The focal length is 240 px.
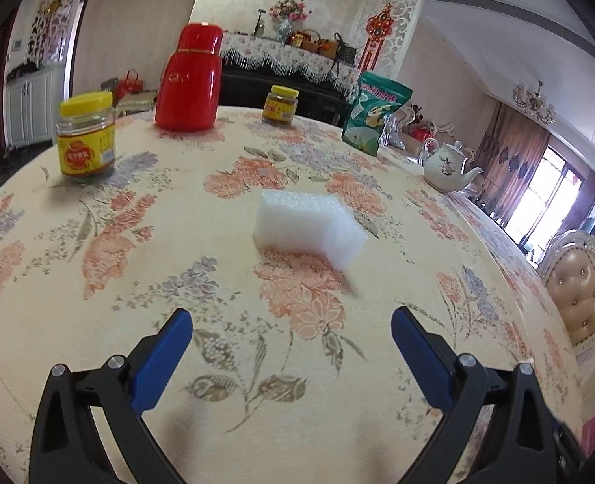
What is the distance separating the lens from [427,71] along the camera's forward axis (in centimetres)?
273.7

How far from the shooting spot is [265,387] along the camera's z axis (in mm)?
133

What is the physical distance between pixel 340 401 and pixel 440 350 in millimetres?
95

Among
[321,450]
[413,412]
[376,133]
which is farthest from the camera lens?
[376,133]

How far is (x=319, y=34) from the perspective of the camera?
1.907m

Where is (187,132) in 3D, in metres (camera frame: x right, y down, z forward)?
(-0.220, -0.219, 0.416)

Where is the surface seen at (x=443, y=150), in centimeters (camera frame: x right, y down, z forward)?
(44.3, -27.8, 60.3)

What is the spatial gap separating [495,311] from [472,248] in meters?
0.175

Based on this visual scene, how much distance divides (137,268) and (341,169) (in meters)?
0.415

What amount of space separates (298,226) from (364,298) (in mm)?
92

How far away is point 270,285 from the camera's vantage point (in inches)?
7.89

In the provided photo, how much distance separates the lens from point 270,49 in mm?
1718

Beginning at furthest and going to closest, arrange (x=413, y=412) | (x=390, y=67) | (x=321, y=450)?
(x=390, y=67)
(x=413, y=412)
(x=321, y=450)

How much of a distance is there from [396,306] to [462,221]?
44.5cm

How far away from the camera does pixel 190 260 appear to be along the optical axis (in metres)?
0.192

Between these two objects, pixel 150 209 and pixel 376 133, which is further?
pixel 376 133

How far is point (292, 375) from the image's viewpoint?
145 millimetres

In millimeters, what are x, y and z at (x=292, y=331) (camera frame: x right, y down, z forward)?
(-3, 66, 173)

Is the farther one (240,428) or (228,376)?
(228,376)

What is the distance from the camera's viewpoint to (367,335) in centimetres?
18.7

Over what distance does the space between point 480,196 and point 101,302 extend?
610.1 cm

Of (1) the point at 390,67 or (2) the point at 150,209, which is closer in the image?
(2) the point at 150,209

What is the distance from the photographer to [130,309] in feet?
0.455
